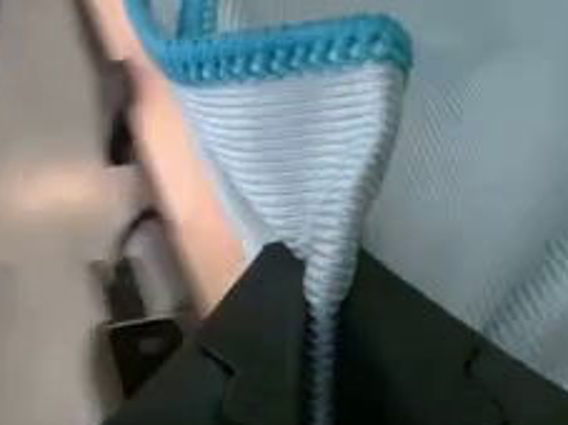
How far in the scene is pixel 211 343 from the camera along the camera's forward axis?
0.247ft

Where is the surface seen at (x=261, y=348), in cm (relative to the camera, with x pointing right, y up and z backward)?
(-0.2, -1.2, -7.5)

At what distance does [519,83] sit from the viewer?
0.604 ft

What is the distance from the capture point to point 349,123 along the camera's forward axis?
96 mm

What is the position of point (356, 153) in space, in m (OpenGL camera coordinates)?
(0.008, 0.007, -0.095)

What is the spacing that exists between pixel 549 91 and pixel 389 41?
0.101 meters

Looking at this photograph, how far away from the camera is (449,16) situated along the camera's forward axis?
0.208 m

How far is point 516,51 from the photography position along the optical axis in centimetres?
19.1

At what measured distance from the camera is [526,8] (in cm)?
19.5

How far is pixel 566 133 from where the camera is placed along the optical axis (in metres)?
0.172

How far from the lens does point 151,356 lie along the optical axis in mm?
343

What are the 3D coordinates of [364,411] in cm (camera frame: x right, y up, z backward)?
(0.8, -1.9, -8.2)

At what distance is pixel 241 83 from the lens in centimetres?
10.2
